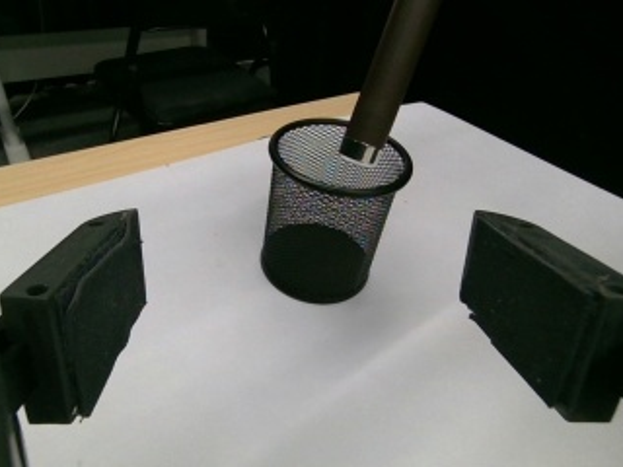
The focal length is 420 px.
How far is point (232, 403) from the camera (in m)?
0.236
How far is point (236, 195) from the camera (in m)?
0.385
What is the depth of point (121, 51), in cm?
150.9
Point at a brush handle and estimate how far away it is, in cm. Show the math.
Pixel: (390, 67)
Opposite edges: (368, 69), (408, 84)
Size in pixels = sqrt((408 - 368)^2 + (84 - 69)^2) = 43 px
Real size ≈ 1.8 cm
Depth = focal length * real size / size in pixels = 420 * 1.8 / 43 = 17.6 cm
